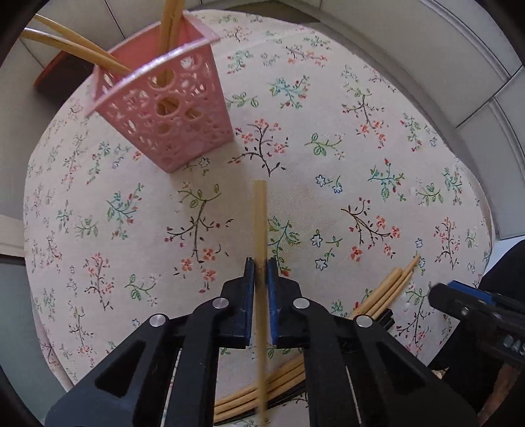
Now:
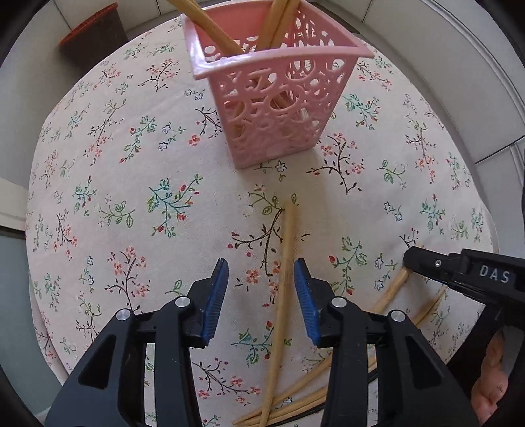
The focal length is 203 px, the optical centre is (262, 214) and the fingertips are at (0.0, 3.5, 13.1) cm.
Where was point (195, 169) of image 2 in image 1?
[138, 180]
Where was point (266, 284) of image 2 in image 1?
[199, 270]
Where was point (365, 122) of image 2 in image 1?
[290, 102]
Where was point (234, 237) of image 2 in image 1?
[169, 232]
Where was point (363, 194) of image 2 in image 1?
[288, 172]
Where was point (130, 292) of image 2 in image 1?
[101, 290]
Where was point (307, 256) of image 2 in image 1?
[233, 241]
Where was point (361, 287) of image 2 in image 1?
[298, 268]
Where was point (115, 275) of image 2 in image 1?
[90, 278]
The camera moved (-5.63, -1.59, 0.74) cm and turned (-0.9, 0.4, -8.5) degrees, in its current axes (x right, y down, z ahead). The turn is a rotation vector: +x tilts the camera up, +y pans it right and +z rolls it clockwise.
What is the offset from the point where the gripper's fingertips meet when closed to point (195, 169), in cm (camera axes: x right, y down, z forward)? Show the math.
Match in image 1: (138, 180)
Lens distortion: too large to triangulate
Depth ≈ 14.9 cm
Right of the camera ≈ -5.2 cm
Down from the camera ≈ -3.5 cm
From the fingertips = (right, down, depth) - fingertips = (-5.2, -3.5, 14.9) - (0.0, 3.5, 13.1) = (-5.2, -7.0, 1.8) cm
If I closed now, would that point be between the fingertips? no
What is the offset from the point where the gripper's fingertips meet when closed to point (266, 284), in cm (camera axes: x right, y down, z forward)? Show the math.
Match in image 1: (199, 270)
Lens distortion: small
Without the rotation = (199, 270) rotated by (0.9, -0.4, 8.5) degrees = (190, 257)
Shift in x = 190 - 266 = -76 px
Pixels from centre = 190 - 262 = -72 px
Depth = (focal length * move right - pixels from centre * move ahead) / shift = (203 * (-5.63) - (-72) * 0.74) / (-76) = (-1142.89 - (-53.28)) / (-76) = -1089.61 / (-76) = 14.3 cm
Right of the camera ≈ 0.3 cm
Down from the camera ≈ 5.1 cm
From the fingertips = (right, down, depth) - fingertips = (0.3, 5.1, 14.3) - (0.0, 3.5, 13.1) = (0.3, 1.6, 1.2) cm
If I closed now, would that point be between the fingertips? no
